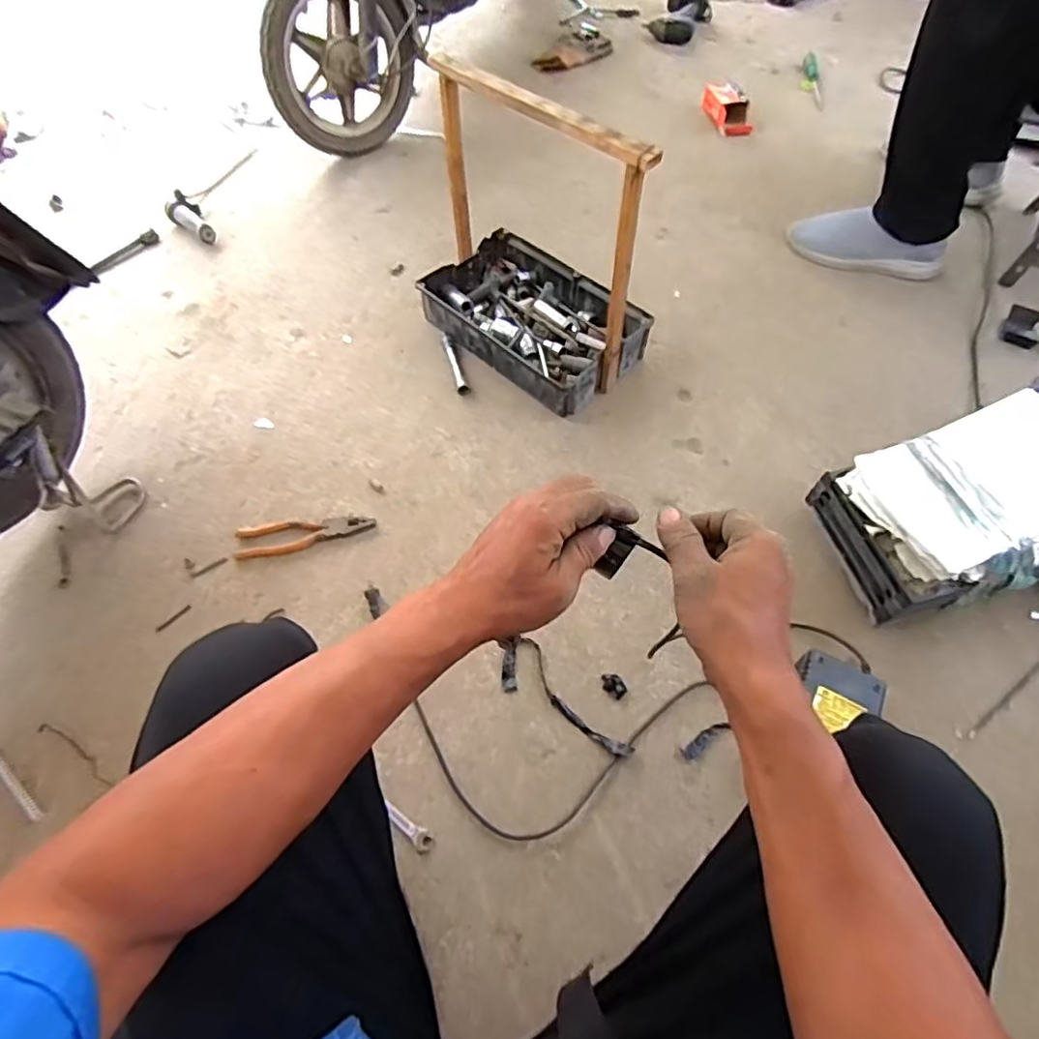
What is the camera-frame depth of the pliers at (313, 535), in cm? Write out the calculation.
Opposite edges: (236, 550), (377, 526)
Real size parallel to the image plane ≈ 19.9 cm
Size in pixels = sqrt((377 - 236)^2 + (550 - 526)^2) = 143 px
Focal length ≈ 600 px
Depth = focal length * real size / size in pixels = 600 * 19.9 / 143 = 83.5 cm
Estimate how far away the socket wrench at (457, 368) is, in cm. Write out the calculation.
Opposite edges: (445, 334), (465, 395)
Real size parallel to the image plane ≈ 10.7 cm
Size in pixels = sqrt((465 - 445)^2 + (395 - 334)^2) = 64 px
Depth = focal length * real size / size in pixels = 600 * 10.7 / 64 = 100.3 cm
